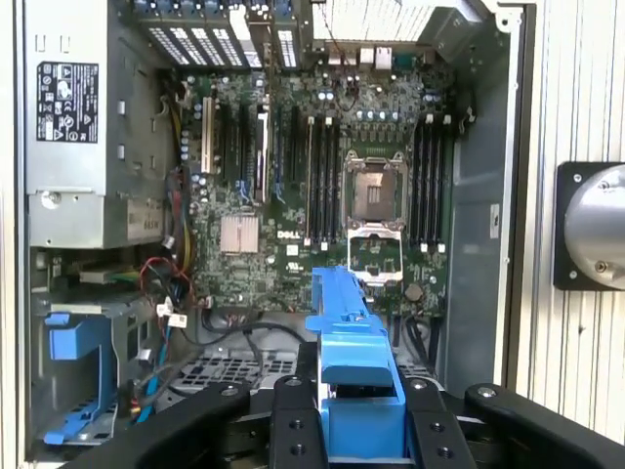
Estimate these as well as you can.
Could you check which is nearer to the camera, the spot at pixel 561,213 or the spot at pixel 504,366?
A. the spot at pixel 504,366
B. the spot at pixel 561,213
A
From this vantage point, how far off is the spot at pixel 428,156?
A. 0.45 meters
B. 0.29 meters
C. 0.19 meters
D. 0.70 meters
A
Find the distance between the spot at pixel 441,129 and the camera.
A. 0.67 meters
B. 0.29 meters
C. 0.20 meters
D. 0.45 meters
D
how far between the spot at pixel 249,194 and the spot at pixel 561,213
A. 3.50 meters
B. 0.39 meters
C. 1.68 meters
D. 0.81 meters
B
